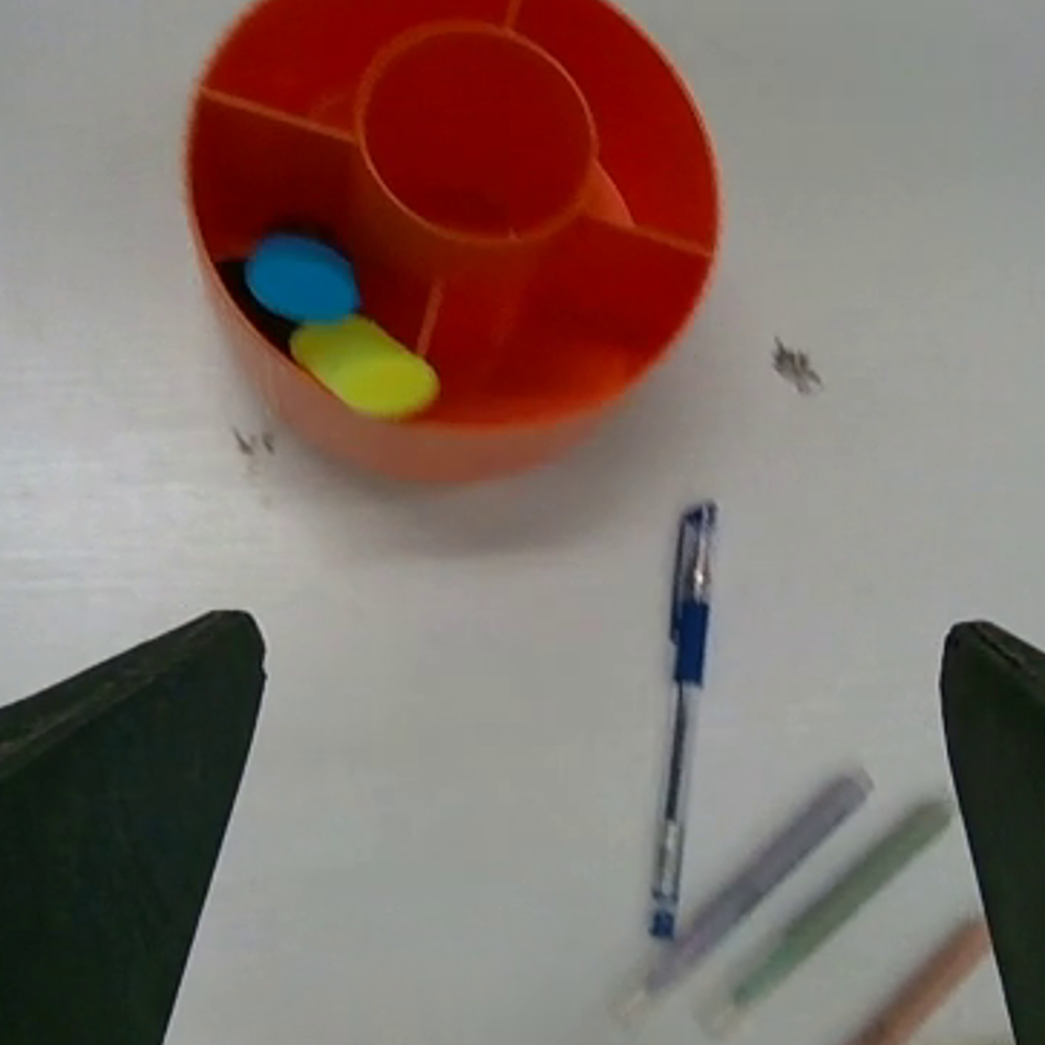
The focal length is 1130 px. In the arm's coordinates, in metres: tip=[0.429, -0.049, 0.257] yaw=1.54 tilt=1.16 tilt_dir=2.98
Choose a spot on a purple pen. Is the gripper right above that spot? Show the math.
Purple pen: at (830, 807)
Going straight down, the gripper lands at: (411, 739)
Gap right in the picture: about 0.145 m
Gap up in the picture: about -0.022 m
Picture right, in the arm's axes = (cos(yaw), sin(yaw)) = (cos(1.54), sin(1.54)) = (0.031, 1.000)
Picture up, in the arm's axes = (-sin(yaw), cos(yaw)) = (-1.000, 0.031)
Move = gap right * picture right + gap up * picture up = 0.145 * (0.031, 1.000) + (-0.022) * (-1.000, 0.031) = (0.026, 0.144) m
Target = tip + move = (0.429, -0.049) + (0.026, 0.144) = (0.455, 0.095) m
Length of the move = sqrt(0.026^2 + 0.144^2) = 0.146 m
Lined up (within 0.02 m)? 0.146 >= 0.02, so no
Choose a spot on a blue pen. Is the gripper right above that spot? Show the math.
Blue pen: at (700, 519)
Going straight down, the gripper lands at: (411, 739)
Gap right in the picture: about 0.098 m
Gap up in the picture: about 0.079 m
Picture right, in the arm's axes = (cos(yaw), sin(yaw)) = (cos(1.54), sin(1.54)) = (0.031, 1.000)
Picture up, in the arm's axes = (-sin(yaw), cos(yaw)) = (-1.000, 0.031)
Move = gap right * picture right + gap up * picture up = 0.098 * (0.031, 1.000) + 0.079 * (-1.000, 0.031) = (-0.076, 0.100) m
Target = tip + move = (0.429, -0.049) + (-0.076, 0.100) = (0.353, 0.051) m
Length of the move = sqrt((-0.076)^2 + 0.100^2) = 0.126 m
Lined up (within 0.02 m)? 0.126 >= 0.02, so no
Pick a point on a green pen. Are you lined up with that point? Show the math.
Green pen: at (925, 821)
Going straight down, the gripper lands at: (411, 739)
Gap right in the picture: about 0.182 m
Gap up in the picture: about -0.026 m
Picture right, in the arm's axes = (cos(yaw), sin(yaw)) = (cos(1.54), sin(1.54)) = (0.031, 1.000)
Picture up, in the arm's axes = (-sin(yaw), cos(yaw)) = (-1.000, 0.031)
Move = gap right * picture right + gap up * picture up = 0.182 * (0.031, 1.000) + (-0.026) * (-1.000, 0.031) = (0.032, 0.181) m
Target = tip + move = (0.429, -0.049) + (0.032, 0.181) = (0.461, 0.132) m
Length of the move = sqrt(0.032^2 + 0.181^2) = 0.184 m
Lined up (within 0.02 m)? 0.184 >= 0.02, so no
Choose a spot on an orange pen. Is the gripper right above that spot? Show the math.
Orange pen: at (951, 965)
Going straight down, the gripper lands at: (411, 739)
Gap right in the picture: about 0.191 m
Gap up in the picture: about -0.075 m
Picture right, in the arm's axes = (cos(yaw), sin(yaw)) = (cos(1.54), sin(1.54)) = (0.031, 1.000)
Picture up, in the arm's axes = (-sin(yaw), cos(yaw)) = (-1.000, 0.031)
Move = gap right * picture right + gap up * picture up = 0.191 * (0.031, 1.000) + (-0.075) * (-1.000, 0.031) = (0.081, 0.189) m
Target = tip + move = (0.429, -0.049) + (0.081, 0.189) = (0.510, 0.140) m
Length of the move = sqrt(0.081^2 + 0.189^2) = 0.206 m
Lined up (within 0.02 m)? 0.206 >= 0.02, so no
